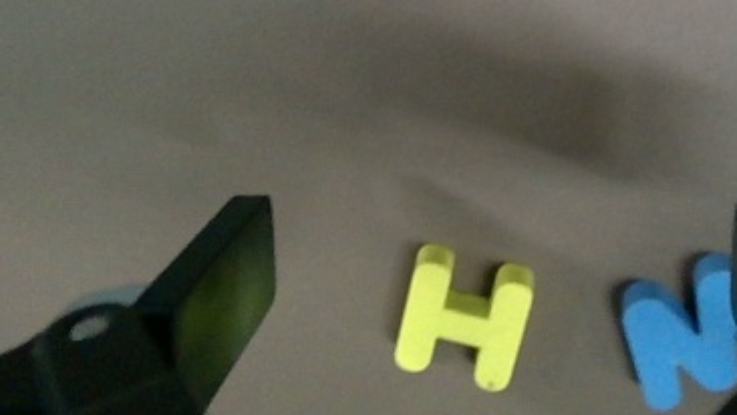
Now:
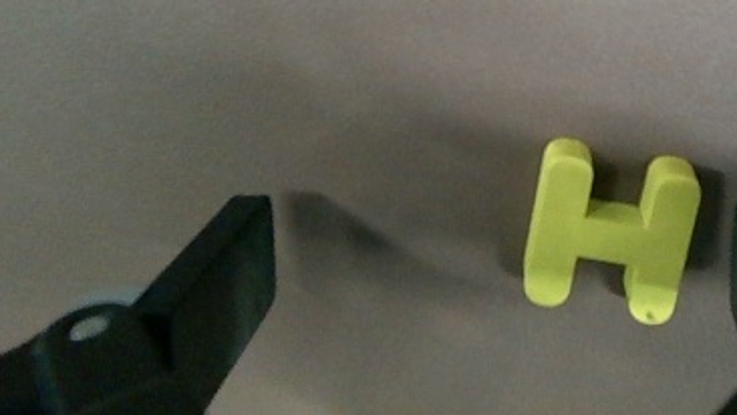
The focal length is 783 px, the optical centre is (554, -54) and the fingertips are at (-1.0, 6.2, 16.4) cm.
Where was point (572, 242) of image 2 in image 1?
[433, 326]
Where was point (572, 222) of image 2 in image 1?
[434, 311]
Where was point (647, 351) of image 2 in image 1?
[487, 409]
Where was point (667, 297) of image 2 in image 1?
[504, 373]
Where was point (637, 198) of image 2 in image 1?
[486, 292]
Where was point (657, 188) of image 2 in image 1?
[501, 291]
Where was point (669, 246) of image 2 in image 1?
[505, 336]
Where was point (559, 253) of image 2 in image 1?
[423, 333]
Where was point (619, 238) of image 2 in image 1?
[469, 327]
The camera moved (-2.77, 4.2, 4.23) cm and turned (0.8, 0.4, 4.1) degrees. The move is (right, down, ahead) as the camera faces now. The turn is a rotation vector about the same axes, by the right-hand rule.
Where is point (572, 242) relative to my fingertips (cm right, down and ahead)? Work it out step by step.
Same point in image 1: (433, 326)
Lens distortion: small
Without the rotation = (433, 326) rotated by (-0.8, -0.4, -4.1) degrees = (455, 348)
Parallax in x = 455 − 572 = -117 px
Pixels from centre = 455 − 554 = -99 px
Depth = (focal length × move right − pixels from centre × move ahead) / parallax = (783 × (-2.77) − (-99) × 4.23) / (-117) = (-2168.91 − (-418.77)) / (-117) = -1750.14 / (-117) = 15.0 cm
Right of the camera = (x − centre x) × depth / focal length = (572 − 554) × 15.0 / 783 = 0.3 cm
Down from the camera = (y − centre y) × depth / focal length = (242 − (-54)) × 15.0 / 783 = 5.7 cm
Offset = (right, down, depth) − fingertips = (0.3, 5.7, 15.0) − (-1.0, 6.2, 16.4) = (1.3, -0.5, -1.4) cm
Between the fingers? yes
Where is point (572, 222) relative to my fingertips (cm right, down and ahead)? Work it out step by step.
Same point in image 1: (434, 311)
Lens distortion: small
Without the rotation = (434, 311) rotated by (-0.8, -0.4, -4.1) degrees = (455, 333)
Parallax in x = 455 − 572 = -117 px
Pixels from centre = 455 − 554 = -99 px
Depth = (focal length × move right − pixels from centre × move ahead) / parallax = (783 × (-2.77) − (-99) × 4.23) / (-117) = (-2168.91 − (-418.77)) / (-117) = -1750.14 / (-117) = 15.0 cm
Right of the camera = (x − centre x) × depth / focal length = (572 − 554) × 15.0 / 783 = 0.3 cm
Down from the camera = (y − centre y) × depth / focal length = (222 − (-54)) × 15.0 / 783 = 5.3 cm
Offset = (right, down, depth) − fingertips = (0.3, 5.3, 15.0) − (-1.0, 6.2, 16.4) = (1.3, -0.9, -1.4) cm
Between the fingers? maybe
